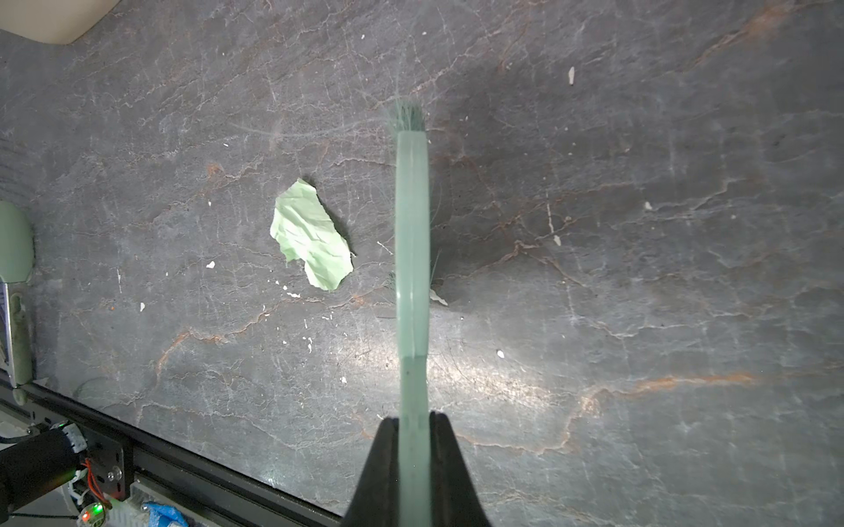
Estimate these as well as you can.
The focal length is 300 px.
Can you tell whether the pale green scrap at pixel (306, 235) is broader than 0.028 m?
A) No B) Yes
B
The pale green scrap at pixel (306, 235) — real length?
A) 0.079 m B) 0.017 m C) 0.008 m D) 0.037 m
A
